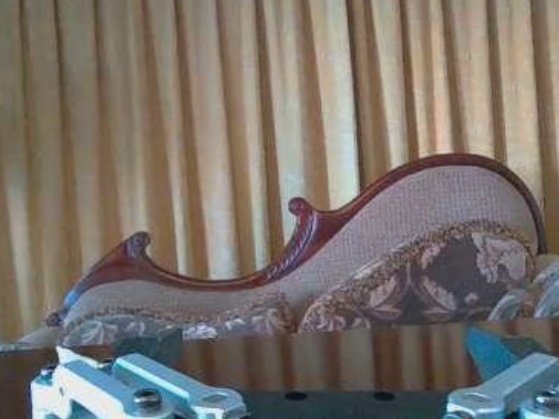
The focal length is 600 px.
the surface at (x=330, y=23) depth from viewpoint: 2.52 metres
the surface at (x=164, y=45) depth from viewpoint: 2.60 metres
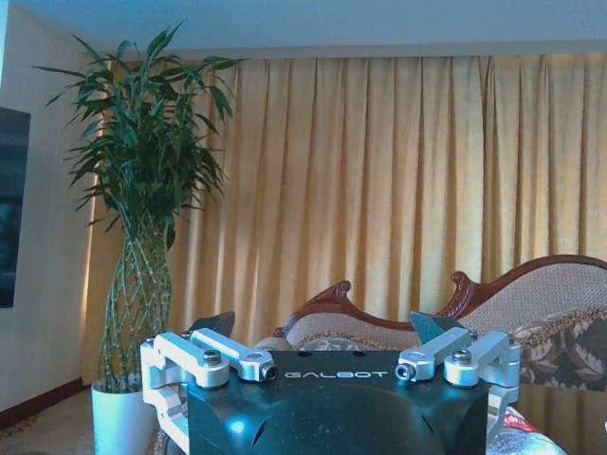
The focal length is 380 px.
the surface at (x=412, y=202) depth from viewpoint: 2.38 metres
the surface at (x=310, y=196) depth from viewpoint: 2.48 metres
